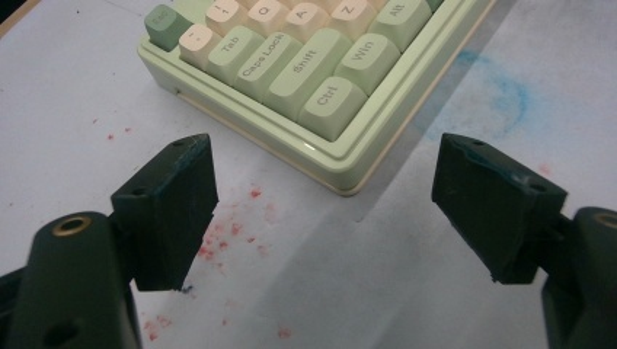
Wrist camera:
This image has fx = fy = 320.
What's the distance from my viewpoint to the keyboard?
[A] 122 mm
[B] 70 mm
A
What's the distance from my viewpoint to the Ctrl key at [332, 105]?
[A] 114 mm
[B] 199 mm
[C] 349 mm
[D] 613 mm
A
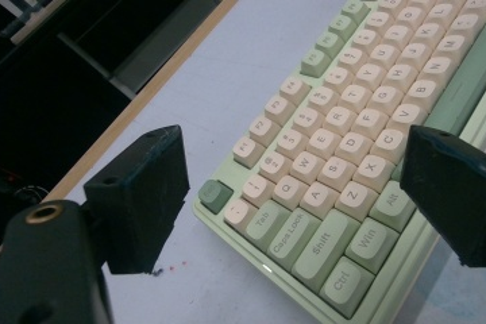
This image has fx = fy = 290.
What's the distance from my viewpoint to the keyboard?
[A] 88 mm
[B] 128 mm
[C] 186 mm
C
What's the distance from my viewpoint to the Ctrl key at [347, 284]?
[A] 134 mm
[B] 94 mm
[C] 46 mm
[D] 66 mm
A
